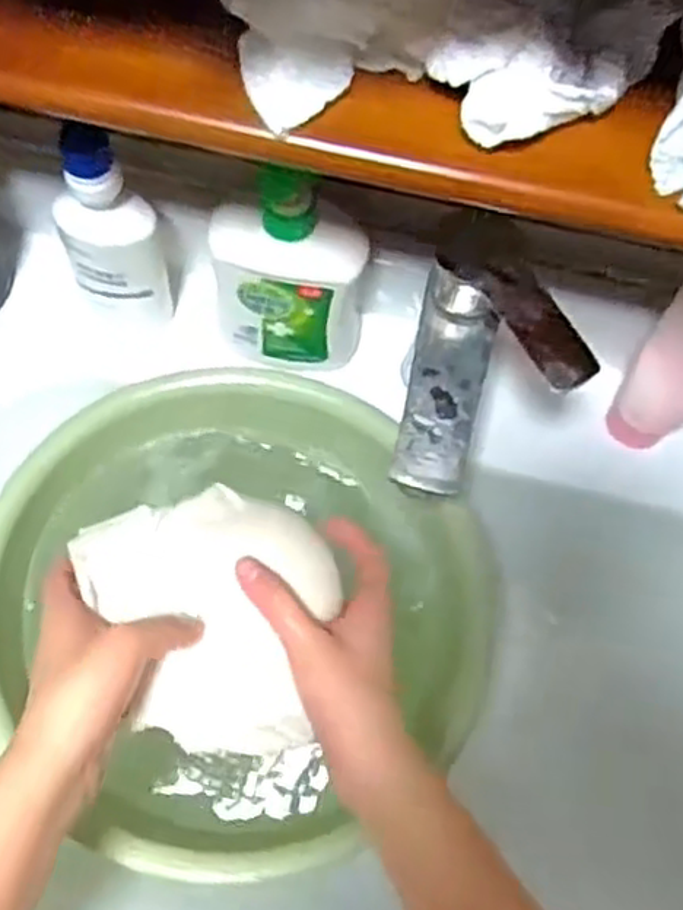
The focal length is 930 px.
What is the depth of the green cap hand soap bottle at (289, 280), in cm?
57.0
